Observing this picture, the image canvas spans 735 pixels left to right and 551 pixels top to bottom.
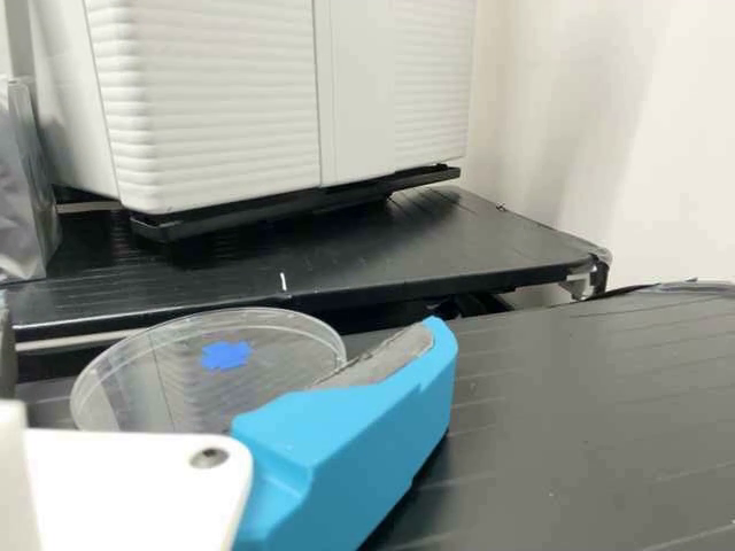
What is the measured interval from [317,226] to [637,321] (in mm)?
246

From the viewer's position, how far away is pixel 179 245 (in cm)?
36.4

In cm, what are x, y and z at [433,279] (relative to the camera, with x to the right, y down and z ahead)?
(3.5, 0.3, 28.7)

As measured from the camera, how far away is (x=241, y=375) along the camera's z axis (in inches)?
7.29

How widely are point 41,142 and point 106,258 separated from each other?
115 mm

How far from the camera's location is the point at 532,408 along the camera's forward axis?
0.554ft

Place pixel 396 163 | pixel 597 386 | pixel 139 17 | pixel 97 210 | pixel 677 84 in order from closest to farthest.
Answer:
pixel 597 386 < pixel 139 17 < pixel 677 84 < pixel 396 163 < pixel 97 210

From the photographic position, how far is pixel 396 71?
0.393 meters

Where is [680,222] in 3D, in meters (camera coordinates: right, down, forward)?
(0.198, -0.034, 0.326)

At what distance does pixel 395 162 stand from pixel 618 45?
0.585 ft

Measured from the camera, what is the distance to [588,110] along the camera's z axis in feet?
1.271

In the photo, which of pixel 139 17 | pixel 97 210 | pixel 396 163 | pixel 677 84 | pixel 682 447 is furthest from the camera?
pixel 97 210

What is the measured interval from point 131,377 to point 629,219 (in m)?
0.335

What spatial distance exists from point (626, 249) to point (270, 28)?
0.942ft

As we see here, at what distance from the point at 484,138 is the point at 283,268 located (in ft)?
1.003

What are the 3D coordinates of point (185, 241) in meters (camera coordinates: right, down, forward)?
(-0.138, -0.025, 0.371)

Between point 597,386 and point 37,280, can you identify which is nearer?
point 597,386

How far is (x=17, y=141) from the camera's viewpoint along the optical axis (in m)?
0.285

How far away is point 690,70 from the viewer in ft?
1.011

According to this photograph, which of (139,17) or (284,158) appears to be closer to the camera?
(139,17)

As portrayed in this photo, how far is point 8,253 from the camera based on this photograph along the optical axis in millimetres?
302

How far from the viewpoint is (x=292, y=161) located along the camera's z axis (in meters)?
0.346

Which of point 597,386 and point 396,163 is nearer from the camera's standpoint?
point 597,386
